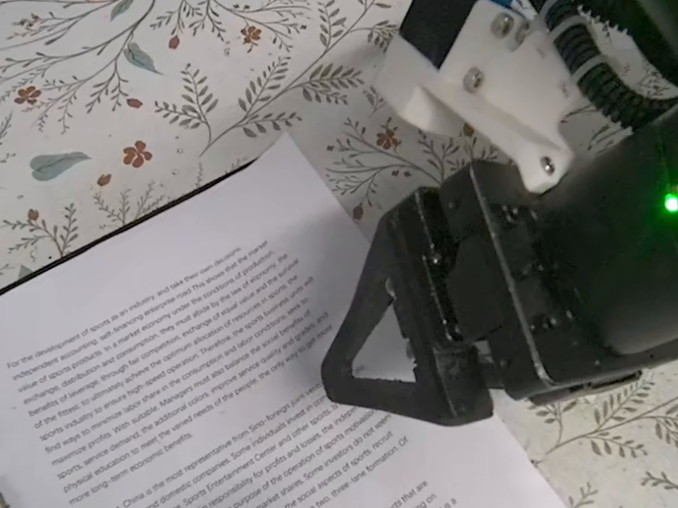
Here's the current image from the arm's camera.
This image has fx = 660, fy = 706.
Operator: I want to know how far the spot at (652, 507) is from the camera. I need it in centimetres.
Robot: 28.5
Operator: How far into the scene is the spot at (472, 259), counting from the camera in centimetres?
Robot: 20.1
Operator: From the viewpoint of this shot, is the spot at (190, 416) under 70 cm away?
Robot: Yes.
